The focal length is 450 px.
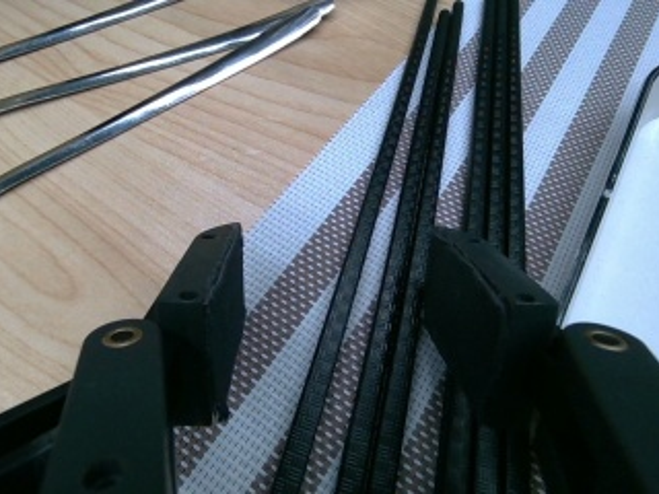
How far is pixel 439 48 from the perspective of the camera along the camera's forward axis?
16.5 cm

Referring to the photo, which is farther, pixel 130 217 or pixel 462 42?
pixel 462 42

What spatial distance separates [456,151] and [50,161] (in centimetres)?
12.2

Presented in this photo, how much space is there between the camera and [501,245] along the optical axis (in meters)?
0.124

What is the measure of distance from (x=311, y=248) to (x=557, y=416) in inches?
2.75

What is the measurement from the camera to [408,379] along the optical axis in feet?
0.339

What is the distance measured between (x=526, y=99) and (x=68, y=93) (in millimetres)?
154

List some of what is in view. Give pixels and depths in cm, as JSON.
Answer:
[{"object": "striped woven placemat", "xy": [318, 231], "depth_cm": 12.3}]

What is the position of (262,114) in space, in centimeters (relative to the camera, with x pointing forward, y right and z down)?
(14.3, -2.2, -4.3)

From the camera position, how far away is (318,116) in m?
0.145

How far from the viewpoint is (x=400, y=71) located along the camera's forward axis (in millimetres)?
160

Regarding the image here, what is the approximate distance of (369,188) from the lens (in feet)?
0.428

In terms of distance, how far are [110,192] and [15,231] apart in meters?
0.026

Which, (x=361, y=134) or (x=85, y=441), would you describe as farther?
(x=361, y=134)

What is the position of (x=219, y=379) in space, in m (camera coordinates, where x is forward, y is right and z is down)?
(0.073, -0.018, 0.022)

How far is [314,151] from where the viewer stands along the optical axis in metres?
0.137

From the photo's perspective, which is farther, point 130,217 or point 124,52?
point 124,52

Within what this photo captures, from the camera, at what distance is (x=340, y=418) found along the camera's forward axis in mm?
99
